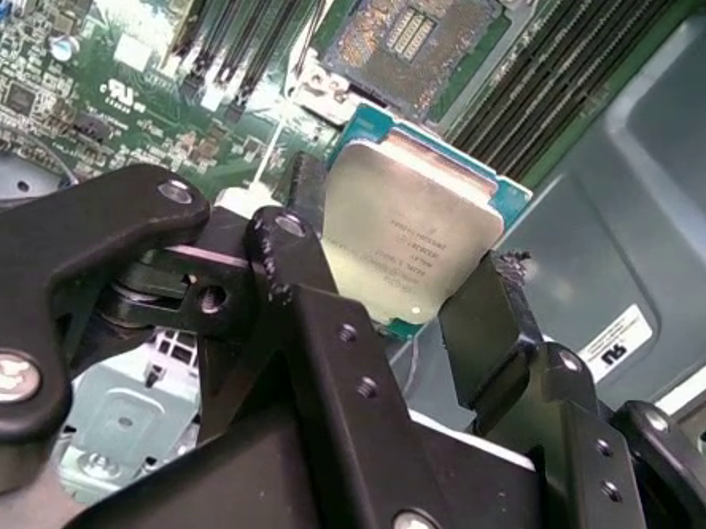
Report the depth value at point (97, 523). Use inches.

about 2.2 in

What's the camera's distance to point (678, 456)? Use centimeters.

about 10.5 cm

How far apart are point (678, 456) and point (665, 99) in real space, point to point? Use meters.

about 0.188 m

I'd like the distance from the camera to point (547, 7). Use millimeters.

about 251 mm

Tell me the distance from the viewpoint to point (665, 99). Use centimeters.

about 25.0 cm

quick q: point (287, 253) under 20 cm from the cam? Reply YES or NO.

YES

